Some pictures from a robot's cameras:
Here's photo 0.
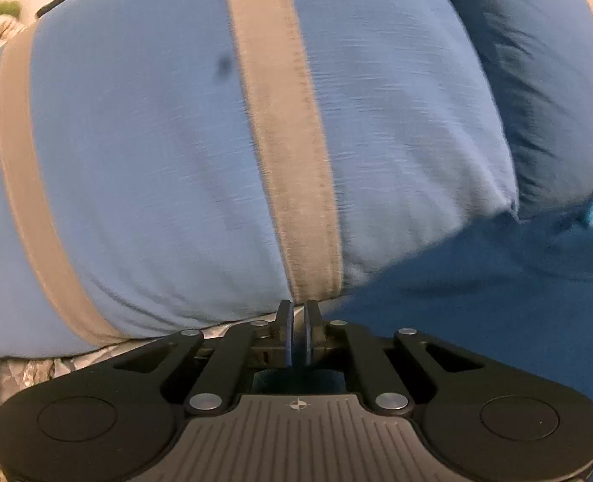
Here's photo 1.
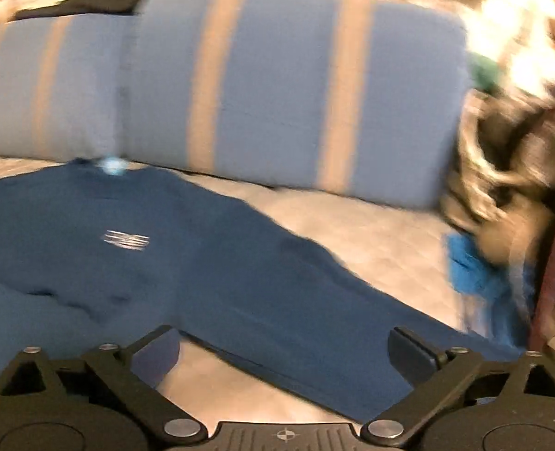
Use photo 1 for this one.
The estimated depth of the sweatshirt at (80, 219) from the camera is 461 mm.
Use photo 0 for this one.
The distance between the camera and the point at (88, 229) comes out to 196 mm.
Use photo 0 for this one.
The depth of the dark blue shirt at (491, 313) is 172 mm.
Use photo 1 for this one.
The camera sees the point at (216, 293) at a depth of 357 mm.
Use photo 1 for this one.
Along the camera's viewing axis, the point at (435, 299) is 378 mm out.
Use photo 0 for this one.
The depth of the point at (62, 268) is 202 mm.
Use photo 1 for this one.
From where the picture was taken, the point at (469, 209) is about 450 mm away.
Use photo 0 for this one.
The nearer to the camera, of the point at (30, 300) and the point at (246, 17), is the point at (246, 17).
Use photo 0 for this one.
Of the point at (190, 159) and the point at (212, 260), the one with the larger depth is the point at (212, 260).
